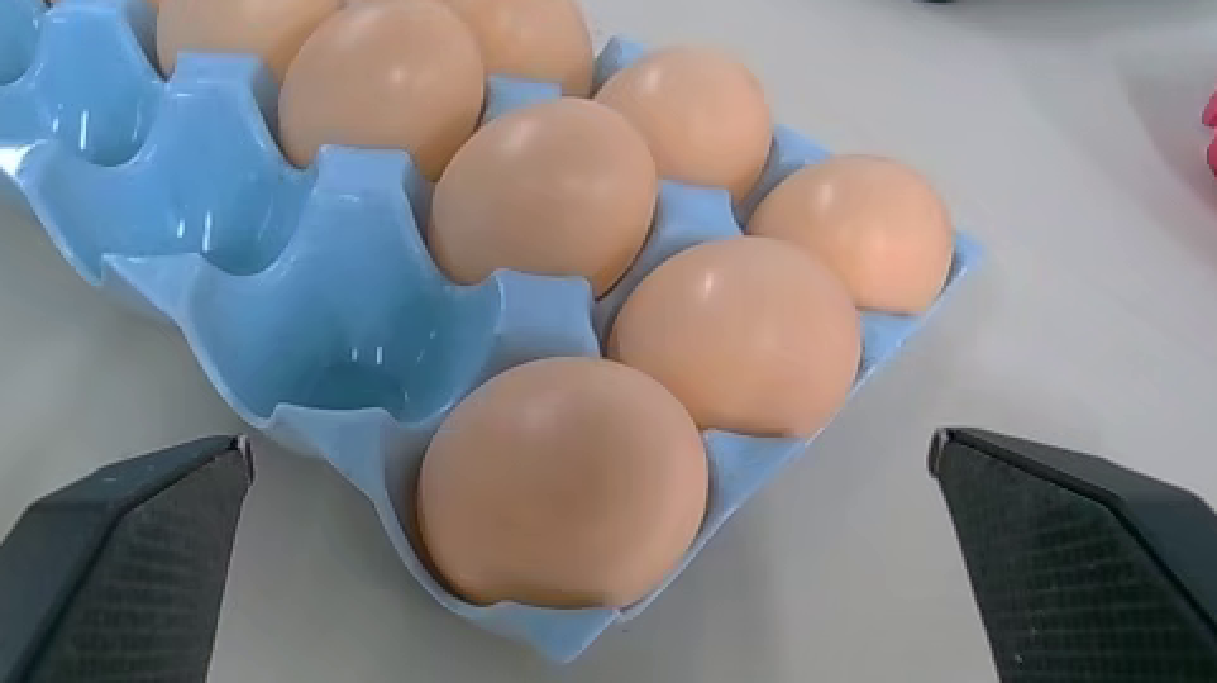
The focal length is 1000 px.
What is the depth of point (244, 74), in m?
0.20
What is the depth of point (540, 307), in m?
0.17
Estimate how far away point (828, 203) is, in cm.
19.3
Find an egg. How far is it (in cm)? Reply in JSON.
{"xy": [565, 476], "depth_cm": 13.8}
